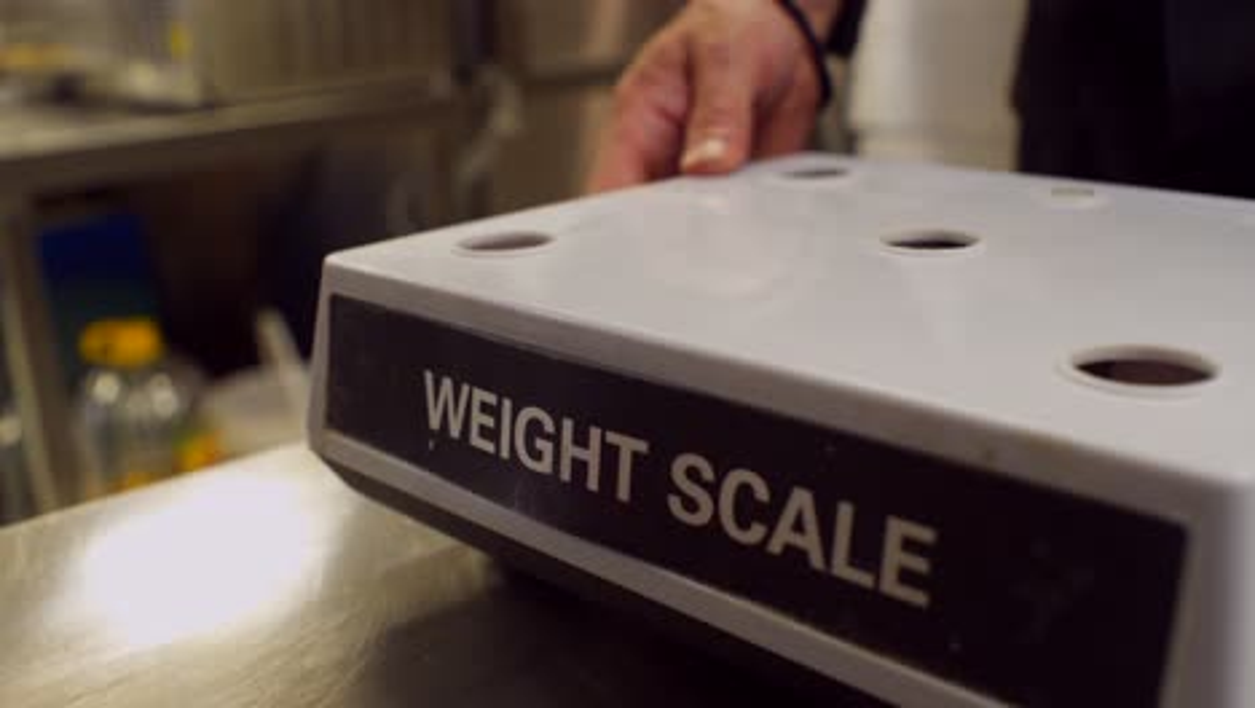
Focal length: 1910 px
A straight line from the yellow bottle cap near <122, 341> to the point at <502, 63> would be 29.2 centimetres long.
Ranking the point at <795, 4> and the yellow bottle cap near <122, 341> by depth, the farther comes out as the yellow bottle cap near <122, 341>.
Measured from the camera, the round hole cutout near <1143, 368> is 47.5 centimetres away.
